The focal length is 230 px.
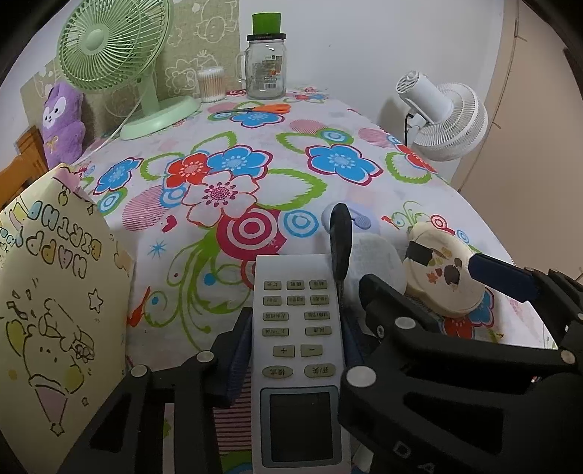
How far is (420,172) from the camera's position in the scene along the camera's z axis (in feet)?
0.77

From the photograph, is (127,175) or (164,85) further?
(164,85)

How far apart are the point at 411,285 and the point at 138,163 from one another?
334mm

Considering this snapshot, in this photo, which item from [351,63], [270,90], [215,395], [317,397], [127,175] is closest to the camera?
[215,395]

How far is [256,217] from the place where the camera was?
0.18 m

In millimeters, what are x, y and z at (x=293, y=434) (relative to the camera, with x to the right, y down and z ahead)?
(1, 80, 67)

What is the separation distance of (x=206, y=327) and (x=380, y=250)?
112 mm

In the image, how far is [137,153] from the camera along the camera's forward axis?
268 mm

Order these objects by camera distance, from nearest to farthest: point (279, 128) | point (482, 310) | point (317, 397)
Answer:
point (317, 397) < point (482, 310) < point (279, 128)

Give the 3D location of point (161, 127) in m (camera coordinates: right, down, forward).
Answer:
(-0.224, -0.195, 0.318)

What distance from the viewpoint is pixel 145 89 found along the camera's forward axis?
296 mm

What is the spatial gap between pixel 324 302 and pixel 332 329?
0.01 metres

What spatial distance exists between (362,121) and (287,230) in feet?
0.88

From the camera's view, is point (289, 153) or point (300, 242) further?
point (289, 153)

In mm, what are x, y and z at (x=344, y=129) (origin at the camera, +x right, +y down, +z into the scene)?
(74, -154, 294)

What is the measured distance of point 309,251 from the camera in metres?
0.15

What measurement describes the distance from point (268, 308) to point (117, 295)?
10.0cm

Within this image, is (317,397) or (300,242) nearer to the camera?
(317,397)

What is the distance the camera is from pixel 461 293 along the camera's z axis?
125mm

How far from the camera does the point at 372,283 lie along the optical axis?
0.318 ft

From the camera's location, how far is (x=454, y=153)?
1.556ft

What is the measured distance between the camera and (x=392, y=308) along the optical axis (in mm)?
81
